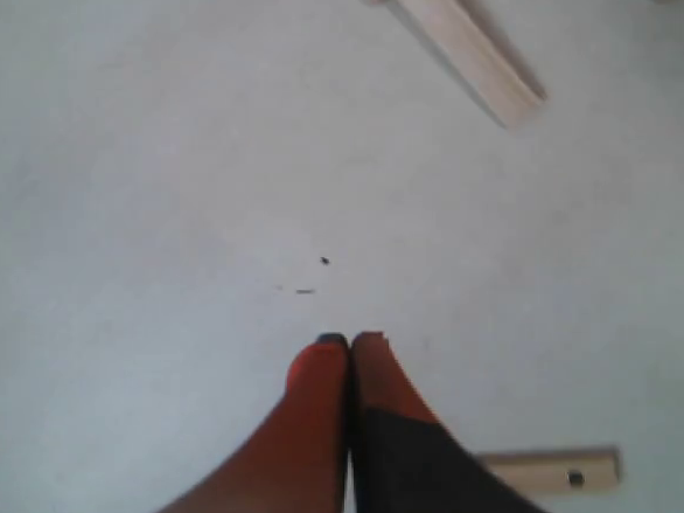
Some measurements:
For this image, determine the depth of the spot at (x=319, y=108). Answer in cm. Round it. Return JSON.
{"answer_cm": 26}

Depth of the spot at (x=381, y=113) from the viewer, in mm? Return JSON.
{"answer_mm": 255}

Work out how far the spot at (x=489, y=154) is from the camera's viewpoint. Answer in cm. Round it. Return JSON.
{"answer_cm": 25}

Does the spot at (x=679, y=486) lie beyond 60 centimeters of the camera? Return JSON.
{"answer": false}

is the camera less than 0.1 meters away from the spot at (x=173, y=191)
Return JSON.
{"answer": false}

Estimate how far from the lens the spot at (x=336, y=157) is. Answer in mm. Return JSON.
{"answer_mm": 260}

